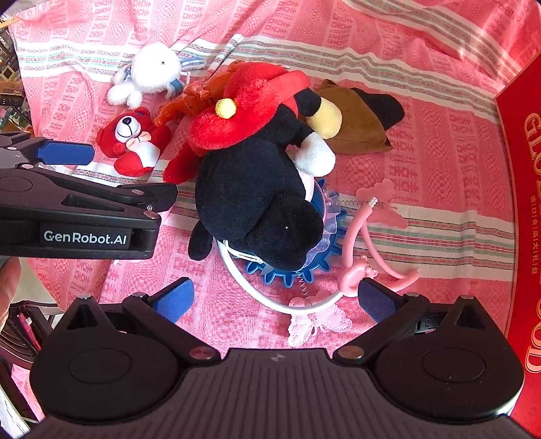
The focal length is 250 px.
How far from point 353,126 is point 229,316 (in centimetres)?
24.8

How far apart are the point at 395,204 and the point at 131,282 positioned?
12.69 inches

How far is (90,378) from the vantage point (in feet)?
0.118

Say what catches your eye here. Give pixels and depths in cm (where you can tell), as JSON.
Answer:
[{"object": "pink slingshot-like toy", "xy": [351, 278], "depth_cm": 22.9}, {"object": "blue gear-shaped toy", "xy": [290, 270], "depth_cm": 18.7}, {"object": "white hoop", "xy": [256, 292]}]

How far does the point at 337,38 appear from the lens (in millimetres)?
345

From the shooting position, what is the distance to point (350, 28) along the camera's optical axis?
1.118 ft

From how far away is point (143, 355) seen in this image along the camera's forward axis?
0.162ft

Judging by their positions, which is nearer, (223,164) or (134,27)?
(223,164)

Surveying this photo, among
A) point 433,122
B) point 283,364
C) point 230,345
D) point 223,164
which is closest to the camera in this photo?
point 283,364

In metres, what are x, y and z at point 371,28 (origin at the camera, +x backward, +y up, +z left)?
(-0.356, 0.359, -0.176)

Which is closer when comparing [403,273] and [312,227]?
[312,227]

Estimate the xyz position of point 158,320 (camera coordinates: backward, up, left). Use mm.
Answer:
(-69, -33, 38)

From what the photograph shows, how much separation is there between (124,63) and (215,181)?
0.376 metres

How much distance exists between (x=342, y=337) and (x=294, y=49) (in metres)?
0.406

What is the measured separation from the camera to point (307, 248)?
180 millimetres

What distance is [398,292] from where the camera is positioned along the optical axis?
0.237 m

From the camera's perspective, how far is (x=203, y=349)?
0.057m

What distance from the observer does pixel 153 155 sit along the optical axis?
11.30 inches
